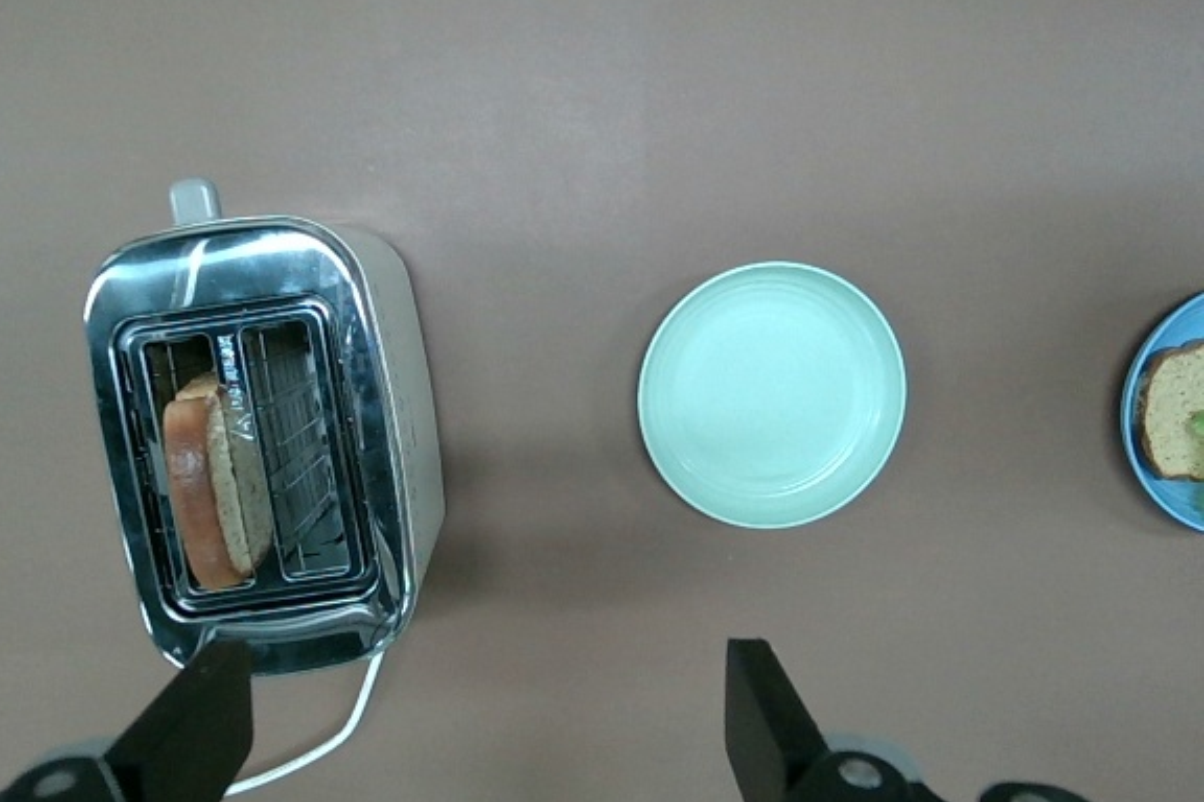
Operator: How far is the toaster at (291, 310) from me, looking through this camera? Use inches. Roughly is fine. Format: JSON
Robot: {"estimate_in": 16}
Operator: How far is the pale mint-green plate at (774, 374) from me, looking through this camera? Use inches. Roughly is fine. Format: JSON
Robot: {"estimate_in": 24}
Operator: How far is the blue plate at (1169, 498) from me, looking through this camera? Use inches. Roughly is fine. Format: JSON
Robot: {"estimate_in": 24}
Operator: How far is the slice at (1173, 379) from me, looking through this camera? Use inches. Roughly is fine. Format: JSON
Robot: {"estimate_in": 24}
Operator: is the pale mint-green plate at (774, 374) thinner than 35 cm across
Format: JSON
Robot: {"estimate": true}
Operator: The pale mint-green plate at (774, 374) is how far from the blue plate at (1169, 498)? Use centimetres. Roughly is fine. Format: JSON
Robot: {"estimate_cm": 32}
